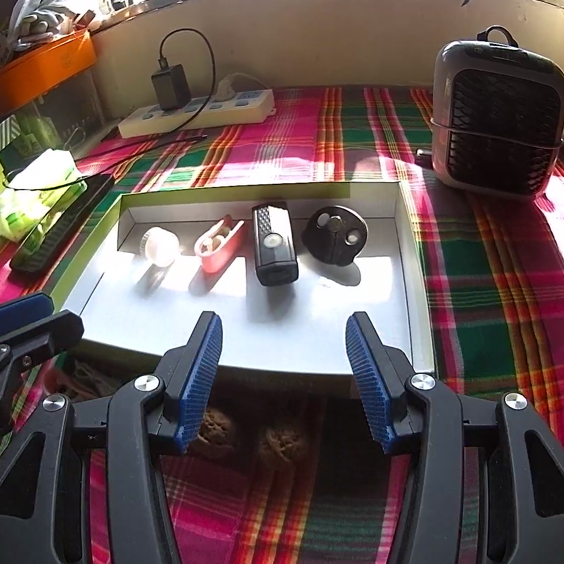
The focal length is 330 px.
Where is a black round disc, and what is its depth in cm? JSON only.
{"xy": [337, 235], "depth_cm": 22.1}
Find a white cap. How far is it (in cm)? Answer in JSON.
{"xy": [160, 246], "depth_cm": 23.4}
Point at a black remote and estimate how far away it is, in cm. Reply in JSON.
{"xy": [273, 244], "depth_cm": 21.6}
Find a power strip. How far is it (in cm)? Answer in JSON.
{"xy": [199, 113], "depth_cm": 43.6}
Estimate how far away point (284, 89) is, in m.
0.523
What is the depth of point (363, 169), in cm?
30.8
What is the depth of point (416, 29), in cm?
40.8
